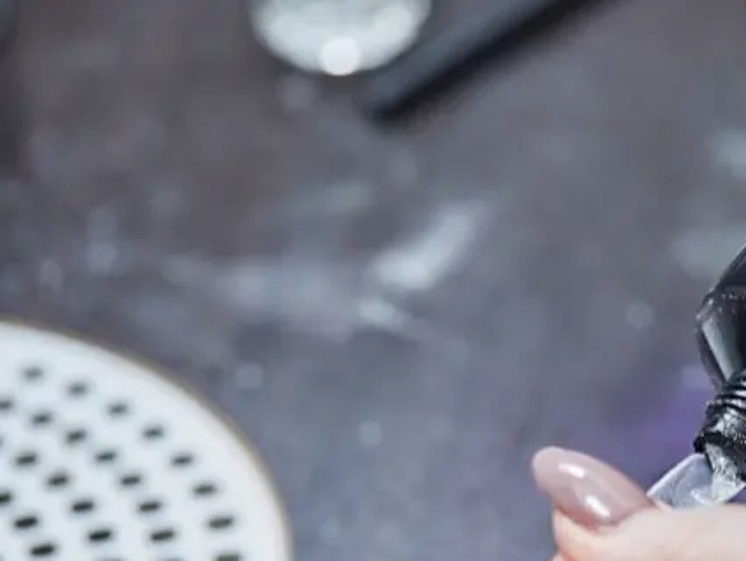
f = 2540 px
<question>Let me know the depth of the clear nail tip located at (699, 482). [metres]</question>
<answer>0.367 metres</answer>
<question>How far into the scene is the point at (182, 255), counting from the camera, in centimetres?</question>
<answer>46.0 centimetres</answer>
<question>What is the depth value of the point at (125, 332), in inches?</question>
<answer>17.5 inches</answer>
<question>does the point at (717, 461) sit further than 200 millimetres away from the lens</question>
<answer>yes</answer>
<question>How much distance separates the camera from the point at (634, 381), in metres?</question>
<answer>0.436 metres</answer>
